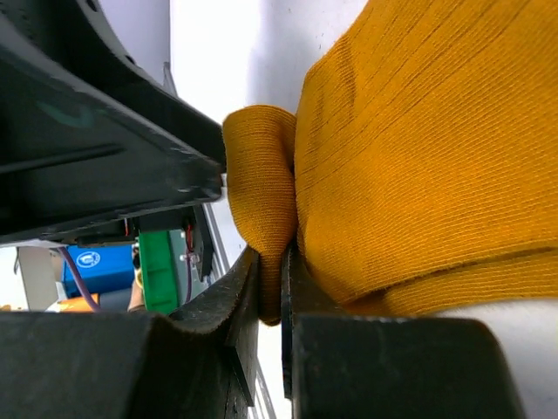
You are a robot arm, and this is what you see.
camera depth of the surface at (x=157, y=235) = 731 millimeters
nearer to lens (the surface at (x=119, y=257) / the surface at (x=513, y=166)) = The surface at (x=513, y=166)
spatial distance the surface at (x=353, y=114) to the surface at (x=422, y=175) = 30 millimeters
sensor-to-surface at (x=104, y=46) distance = 150 millimeters
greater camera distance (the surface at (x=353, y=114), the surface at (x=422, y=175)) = The surface at (x=353, y=114)
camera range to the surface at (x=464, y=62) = 63 millimeters
